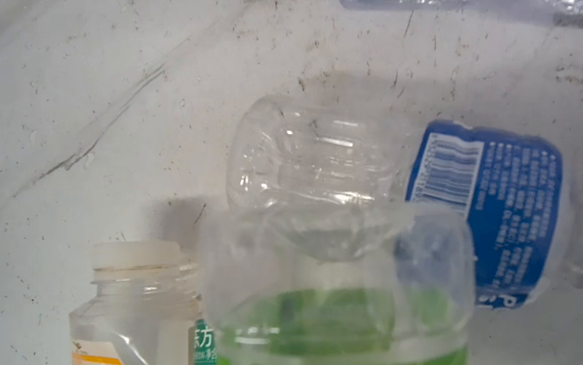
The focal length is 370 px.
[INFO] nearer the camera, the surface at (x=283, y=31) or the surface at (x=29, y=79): The surface at (x=283, y=31)
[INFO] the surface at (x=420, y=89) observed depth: 187 millimeters
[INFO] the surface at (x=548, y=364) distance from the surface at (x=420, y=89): 135 millimeters
